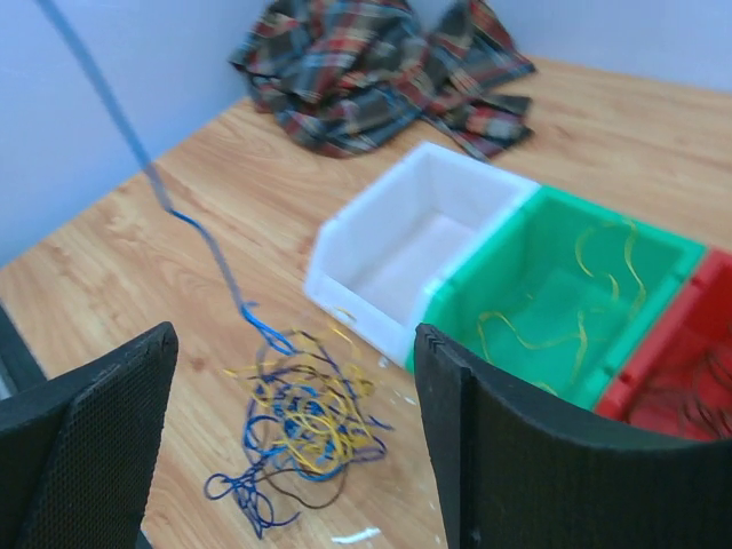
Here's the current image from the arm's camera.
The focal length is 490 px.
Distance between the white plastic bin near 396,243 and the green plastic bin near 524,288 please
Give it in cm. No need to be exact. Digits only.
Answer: 13
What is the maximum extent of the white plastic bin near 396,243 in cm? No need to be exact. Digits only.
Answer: 18
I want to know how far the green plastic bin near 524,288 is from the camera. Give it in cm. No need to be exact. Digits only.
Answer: 43
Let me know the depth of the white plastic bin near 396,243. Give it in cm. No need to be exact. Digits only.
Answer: 50
